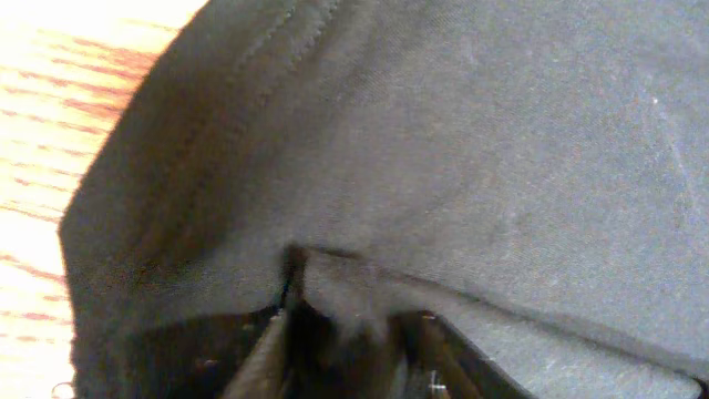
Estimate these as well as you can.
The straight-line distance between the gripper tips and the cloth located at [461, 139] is 6 cm.
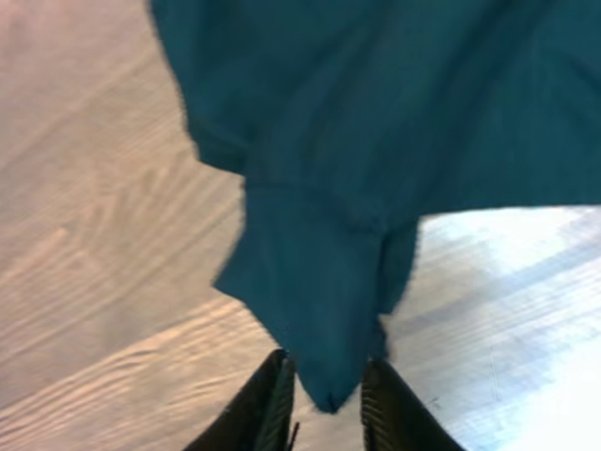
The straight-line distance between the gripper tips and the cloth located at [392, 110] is 20 cm.
